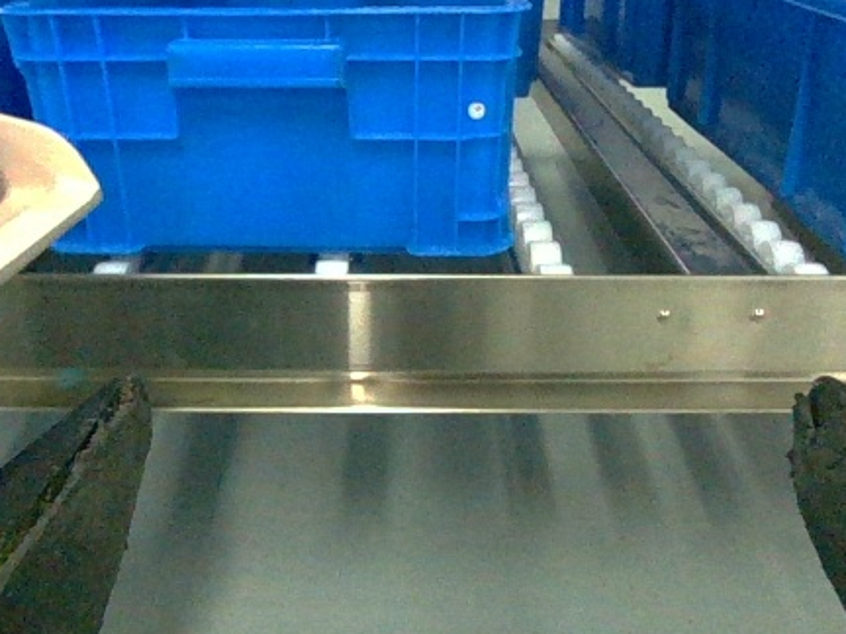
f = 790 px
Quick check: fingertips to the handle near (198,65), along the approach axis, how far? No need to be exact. 36 centimeters
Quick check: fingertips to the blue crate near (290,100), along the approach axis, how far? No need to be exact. 37 centimeters
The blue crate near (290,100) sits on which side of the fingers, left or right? Left
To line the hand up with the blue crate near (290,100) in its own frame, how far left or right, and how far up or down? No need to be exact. 8 centimeters left, 10 centimeters down
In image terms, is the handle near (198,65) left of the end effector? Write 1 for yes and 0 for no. 1
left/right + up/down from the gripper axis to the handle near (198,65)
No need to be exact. 13 centimeters left, 7 centimeters down
